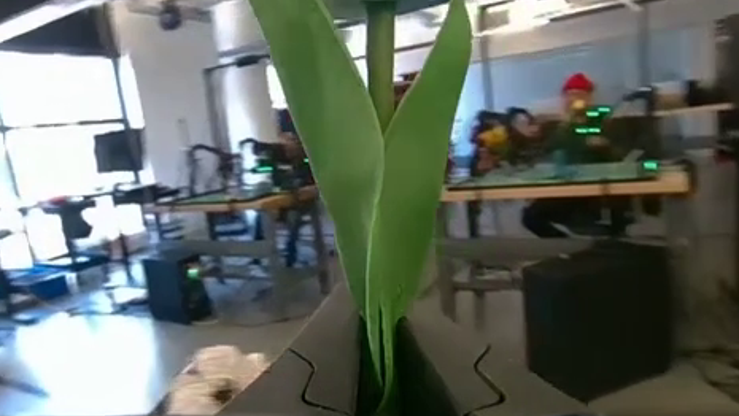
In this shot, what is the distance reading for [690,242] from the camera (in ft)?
8.139

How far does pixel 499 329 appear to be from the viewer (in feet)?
9.540

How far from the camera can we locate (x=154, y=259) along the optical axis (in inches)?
137.93

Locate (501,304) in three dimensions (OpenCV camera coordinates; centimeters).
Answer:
(81.3, 59.8, 325.9)

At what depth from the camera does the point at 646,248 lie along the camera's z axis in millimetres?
2256

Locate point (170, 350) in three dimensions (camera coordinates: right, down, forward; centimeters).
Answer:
(-122.1, 87.2, 306.1)

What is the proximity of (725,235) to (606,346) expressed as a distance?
1.248 m

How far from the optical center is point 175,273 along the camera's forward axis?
3.403 m

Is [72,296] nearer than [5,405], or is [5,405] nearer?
[5,405]

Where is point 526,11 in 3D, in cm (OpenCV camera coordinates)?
(126.1, -158.3, 429.8)

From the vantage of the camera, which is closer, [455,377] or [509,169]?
[455,377]

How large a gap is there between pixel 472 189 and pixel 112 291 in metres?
3.213

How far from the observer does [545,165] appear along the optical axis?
2.908m

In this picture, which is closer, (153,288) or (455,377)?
(455,377)

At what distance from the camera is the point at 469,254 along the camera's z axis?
274.9 cm

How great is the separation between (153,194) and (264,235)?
4.208 feet

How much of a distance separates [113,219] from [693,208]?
159.93 inches

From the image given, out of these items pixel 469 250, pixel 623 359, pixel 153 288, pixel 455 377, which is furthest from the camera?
pixel 153 288

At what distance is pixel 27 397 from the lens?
262.4cm

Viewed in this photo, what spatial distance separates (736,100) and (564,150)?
0.755 metres

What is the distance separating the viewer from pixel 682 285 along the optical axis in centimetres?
244.7

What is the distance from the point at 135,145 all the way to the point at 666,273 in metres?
3.512

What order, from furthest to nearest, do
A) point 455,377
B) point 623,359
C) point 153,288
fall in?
point 153,288
point 623,359
point 455,377
